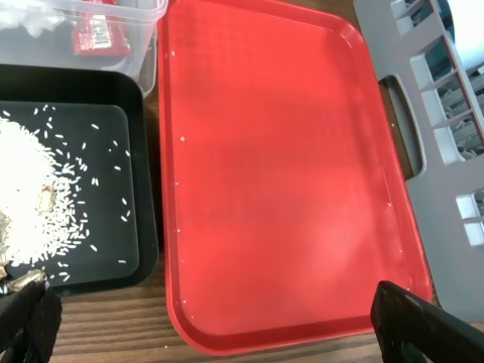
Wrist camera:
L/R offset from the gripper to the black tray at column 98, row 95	11.1 cm to the left
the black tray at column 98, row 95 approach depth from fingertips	24.1 cm
